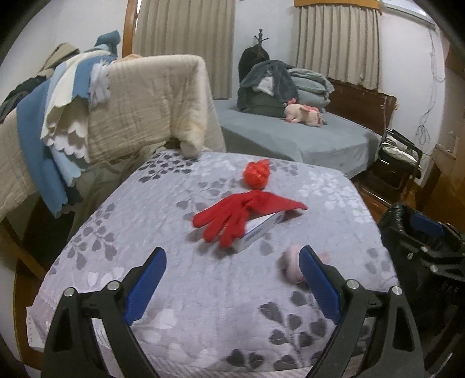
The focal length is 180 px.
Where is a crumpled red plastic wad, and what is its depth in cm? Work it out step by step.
Location: (256, 174)
Endpoints: (242, 174), (270, 174)
Size in the image = 270 - 242 = 28 px
Actual size ≈ 5.6 cm
Depth = focal length * actual size / size in the image = 180 * 5.6 / 28 = 36.0 cm
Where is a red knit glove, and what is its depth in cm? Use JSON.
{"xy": [241, 211], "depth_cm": 22.9}
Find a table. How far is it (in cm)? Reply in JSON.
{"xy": [87, 250], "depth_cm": 20.7}
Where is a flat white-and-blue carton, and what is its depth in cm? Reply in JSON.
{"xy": [261, 228], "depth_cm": 25.1}
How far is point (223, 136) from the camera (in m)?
1.03
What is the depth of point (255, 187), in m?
0.36
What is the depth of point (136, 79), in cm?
33.7
